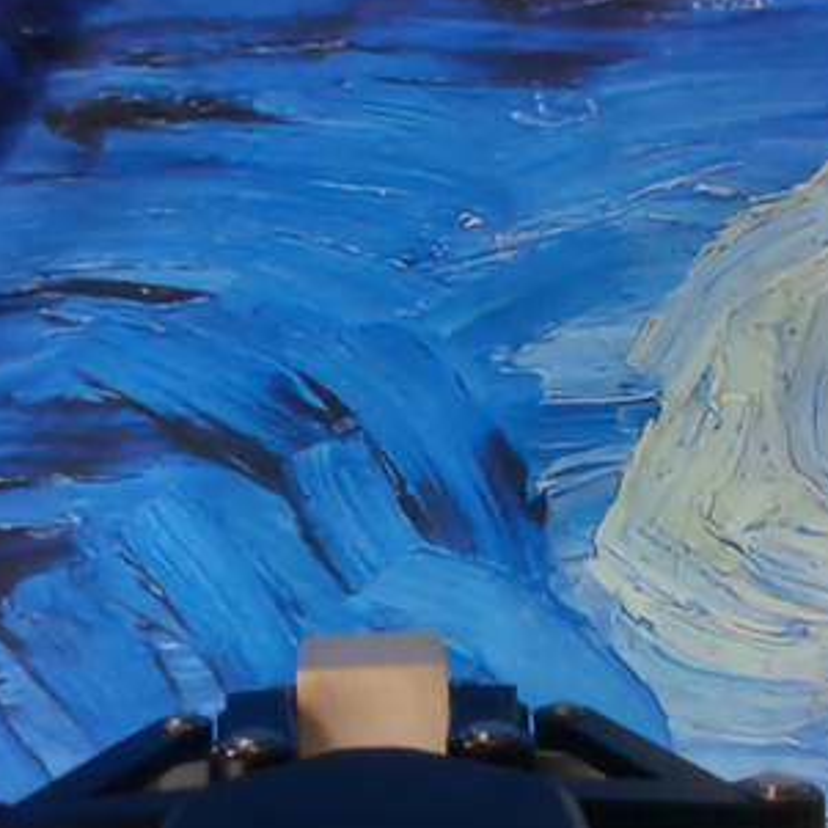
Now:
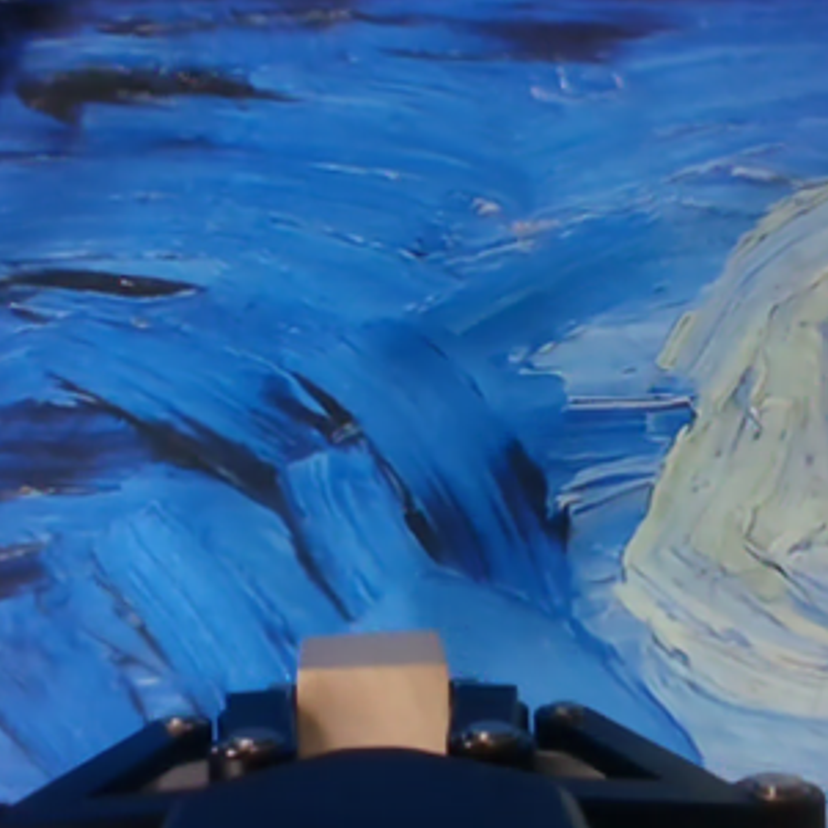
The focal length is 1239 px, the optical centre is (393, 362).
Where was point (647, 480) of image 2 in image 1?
[617, 467]
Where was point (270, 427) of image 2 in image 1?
[277, 420]
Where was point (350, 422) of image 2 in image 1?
[349, 415]
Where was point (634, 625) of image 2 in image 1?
[604, 596]
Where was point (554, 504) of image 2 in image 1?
[533, 489]
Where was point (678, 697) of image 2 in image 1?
[643, 660]
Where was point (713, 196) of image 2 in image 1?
[677, 210]
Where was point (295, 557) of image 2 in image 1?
[300, 536]
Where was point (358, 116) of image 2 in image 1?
[354, 138]
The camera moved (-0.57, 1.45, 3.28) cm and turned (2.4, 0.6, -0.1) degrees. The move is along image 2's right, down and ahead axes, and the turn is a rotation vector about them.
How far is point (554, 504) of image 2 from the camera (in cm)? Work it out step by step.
Same point in image 1: (533, 489)
Lens distortion: small
Without the rotation = (533, 489) rotated by (-2.4, -0.6, 0.1) degrees = (520, 542)
Parallax in y = 542 - 504 = 38 px
Pixels from centre = 542 - 362 = 180 px
Depth = (focal length * move down - pixels from centre * move ahead) / parallax = (1239 * 1.45 - 180 * 3.28) / 38 = (1796.55 - 590.4) / 38 = 1206.15 / 38 = 31.7 cm
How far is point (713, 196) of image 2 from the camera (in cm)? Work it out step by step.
Same point in image 1: (677, 210)
Lens distortion: small
Without the rotation = (677, 210) rotated by (-2.4, -0.6, 0.1) degrees = (662, 263)
Parallax in y = 263 - 196 = 67 px
Pixels from centre = 263 - 362 = -99 px
Depth = (focal length * move down - pixels from centre * move ahead) / parallax = (1239 * 1.45 - (-99) * 3.28) / 67 = (1796.55 - (-324.72)) / 67 = 2121.27 / 67 = 31.7 cm
